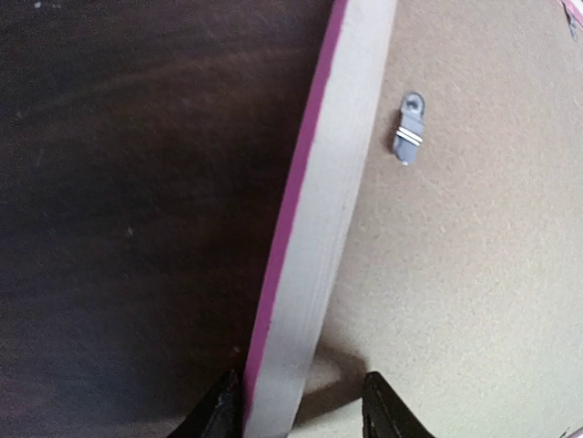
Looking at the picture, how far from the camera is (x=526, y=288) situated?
10.9 cm

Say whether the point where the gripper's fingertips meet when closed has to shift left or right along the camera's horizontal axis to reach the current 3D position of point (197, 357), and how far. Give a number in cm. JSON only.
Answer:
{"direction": "left", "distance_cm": 3.4}

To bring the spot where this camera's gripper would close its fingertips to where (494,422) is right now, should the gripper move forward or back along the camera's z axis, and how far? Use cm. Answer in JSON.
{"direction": "forward", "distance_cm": 2.7}

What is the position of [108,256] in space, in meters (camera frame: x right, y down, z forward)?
(-0.056, 0.008, 0.078)

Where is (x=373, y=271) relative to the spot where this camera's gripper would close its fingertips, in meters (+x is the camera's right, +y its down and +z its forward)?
(0.022, -0.039, 0.001)

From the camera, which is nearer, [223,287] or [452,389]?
[223,287]

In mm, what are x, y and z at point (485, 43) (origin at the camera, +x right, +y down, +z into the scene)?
(75, -74, 92)

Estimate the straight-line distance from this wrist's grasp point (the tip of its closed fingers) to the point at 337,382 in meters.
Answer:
0.013

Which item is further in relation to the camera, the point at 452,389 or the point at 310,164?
the point at 452,389

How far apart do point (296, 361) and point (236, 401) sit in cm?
2.5

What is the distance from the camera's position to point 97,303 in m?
0.079

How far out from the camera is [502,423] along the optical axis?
0.122 m

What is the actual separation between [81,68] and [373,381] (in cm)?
13.0

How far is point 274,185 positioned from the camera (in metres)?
0.087

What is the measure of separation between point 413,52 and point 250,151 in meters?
0.064

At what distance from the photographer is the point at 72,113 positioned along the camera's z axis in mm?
69

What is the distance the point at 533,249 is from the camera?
10.6cm

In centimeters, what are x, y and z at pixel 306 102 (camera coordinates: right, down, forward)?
(0.2, -3.7, 8.5)

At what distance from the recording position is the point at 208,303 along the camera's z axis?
8.7 cm

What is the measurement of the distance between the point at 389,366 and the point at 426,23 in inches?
4.90

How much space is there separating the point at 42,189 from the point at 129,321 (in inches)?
1.94

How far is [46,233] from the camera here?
0.072 meters

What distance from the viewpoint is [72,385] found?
0.260 ft

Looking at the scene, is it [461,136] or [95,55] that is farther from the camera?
[461,136]

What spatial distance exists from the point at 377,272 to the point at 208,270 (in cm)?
5.2
